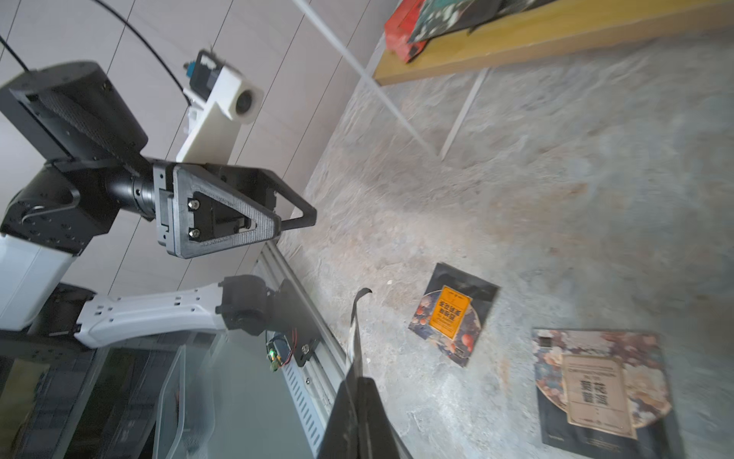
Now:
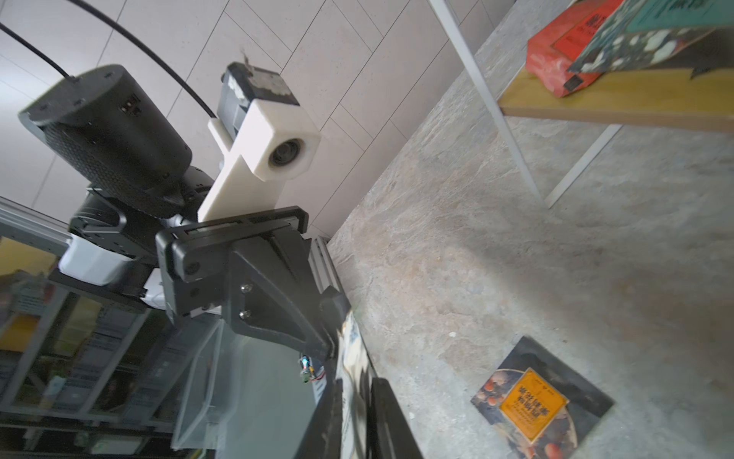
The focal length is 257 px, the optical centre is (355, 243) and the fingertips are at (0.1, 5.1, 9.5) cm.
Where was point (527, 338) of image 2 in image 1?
[440, 264]
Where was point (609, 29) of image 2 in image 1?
[426, 9]
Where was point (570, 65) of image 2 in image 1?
[409, 38]
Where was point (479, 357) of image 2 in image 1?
[411, 292]
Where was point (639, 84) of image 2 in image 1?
[446, 44]
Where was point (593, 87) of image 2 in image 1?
[424, 52]
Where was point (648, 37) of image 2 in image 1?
[444, 11]
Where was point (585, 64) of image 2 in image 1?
[416, 36]
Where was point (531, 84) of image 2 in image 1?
[391, 58]
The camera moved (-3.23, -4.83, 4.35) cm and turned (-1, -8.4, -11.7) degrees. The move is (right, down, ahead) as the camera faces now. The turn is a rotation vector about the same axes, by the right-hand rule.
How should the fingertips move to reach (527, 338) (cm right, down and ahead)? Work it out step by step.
Match in image 1: (440, 264)
Lens distortion: small, but non-square pixels can throw off triangulation
Estimated depth ≈ 27.6 cm
Right of the camera ≈ 18.5 cm
Down from the camera ≈ 9.5 cm
Offset = (right, down, depth) − fingertips = (18.5, 9.5, 27.6) − (0.1, 5.1, 9.5) = (18.4, 4.4, 18.1) cm
Between the fingers? no
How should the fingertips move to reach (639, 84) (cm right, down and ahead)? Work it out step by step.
Match in image 1: (446, 44)
Lens distortion: small
Corrected for the turn = (446, 44) rotated by (1, 8.4, 11.7) degrees = (537, 49)
Disparity in x = 537 − 639 = -102 px
Pixels from centre = 537 − 355 = 182 px
Depth = (focal length × move right − pixels from centre × move ahead) / disparity = (257 × (-3.23) − 182 × 4.35) / (-102) = (-830.11 − 791.7) / (-102) = -1621.81 / (-102) = 15.9 cm
Right of the camera ≈ 17.6 cm
Down from the camera ≈ -9.2 cm
Offset = (right, down, depth) − fingertips = (17.6, -9.2, 15.9) − (0.1, 5.1, 9.5) = (17.5, -14.3, 6.4) cm
Between the fingers? no
